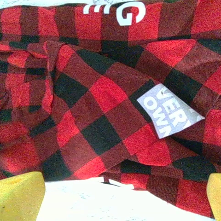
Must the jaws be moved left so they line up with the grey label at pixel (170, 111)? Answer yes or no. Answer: no
